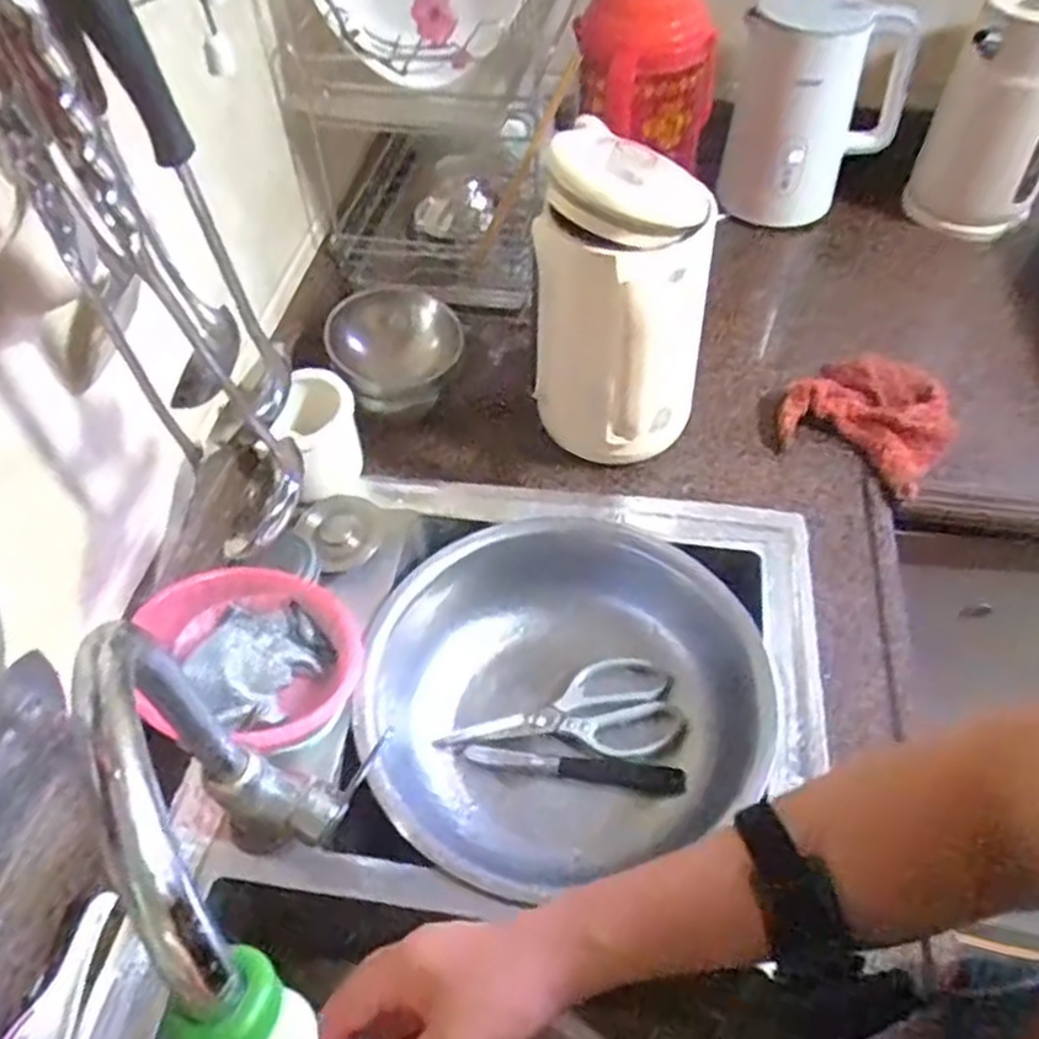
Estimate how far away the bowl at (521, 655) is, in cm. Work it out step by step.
Edges: (354, 710), (777, 710)
Actual size ≈ 37.6 cm
Size in pixels = 777 − 354 = 423 px
Focal length ≈ 820 px
Depth = focal length × actual size ÷ size in pixels = 820 × 37.6 ÷ 423 = 72.9 cm
